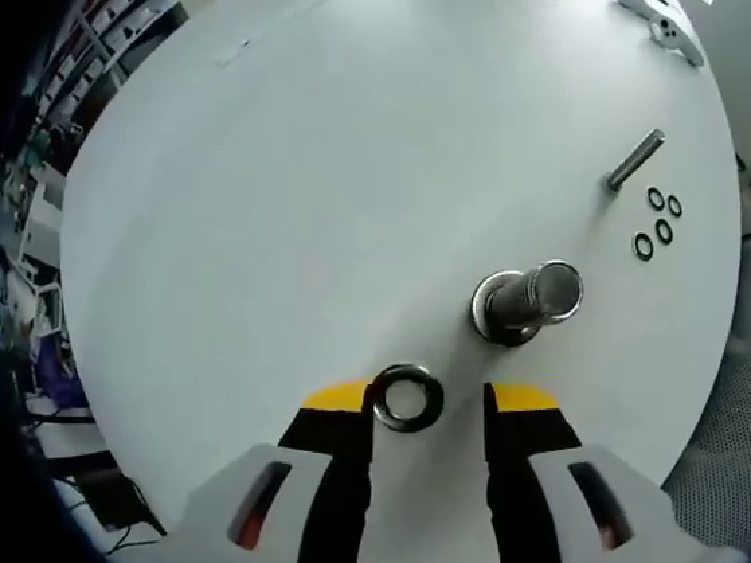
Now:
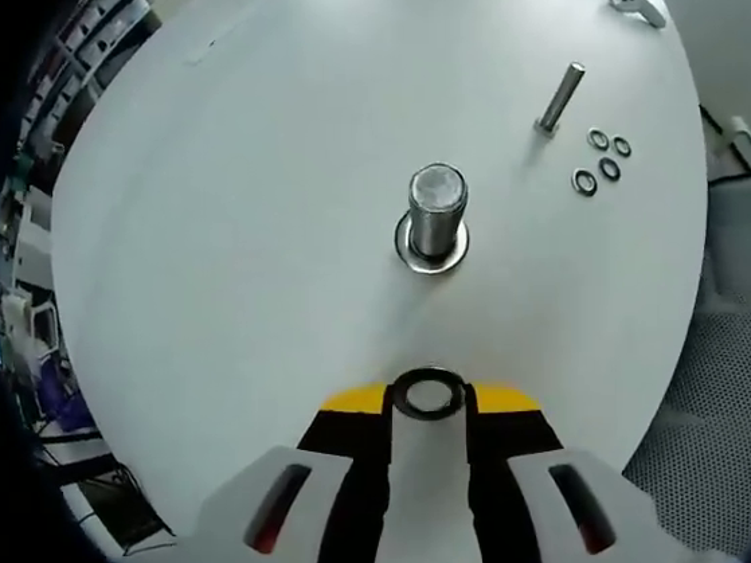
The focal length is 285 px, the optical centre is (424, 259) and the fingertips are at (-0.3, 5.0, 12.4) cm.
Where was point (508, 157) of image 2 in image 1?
[568, 213]
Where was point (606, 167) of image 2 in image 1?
[661, 229]
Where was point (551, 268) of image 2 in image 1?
[609, 334]
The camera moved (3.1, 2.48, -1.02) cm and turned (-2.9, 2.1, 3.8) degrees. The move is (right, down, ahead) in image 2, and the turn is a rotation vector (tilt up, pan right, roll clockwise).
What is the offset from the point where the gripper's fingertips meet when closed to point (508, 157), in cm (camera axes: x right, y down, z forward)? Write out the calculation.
In image 1: (568, 213)
Lens distortion: too large to triangulate
Estimated depth ≈ 16.4 cm
Right of the camera ≈ 5.2 cm
Down from the camera ≈ -6.3 cm
Offset = (right, down, depth) − fingertips = (5.2, -6.3, 16.4) − (-0.3, 5.0, 12.4) = (5.5, -11.3, 4.0) cm
Is that point where the fingertips would close? no
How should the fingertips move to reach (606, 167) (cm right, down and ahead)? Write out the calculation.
In image 1: (661, 229)
Lens distortion: too large to triangulate
Estimated depth ≈ 16.4 cm
Right of the camera ≈ 12.9 cm
Down from the camera ≈ -6.5 cm
Offset = (right, down, depth) − fingertips = (12.9, -6.5, 16.4) − (-0.3, 5.0, 12.4) = (13.2, -11.5, 4.0) cm
Is that point where the fingertips would close? no
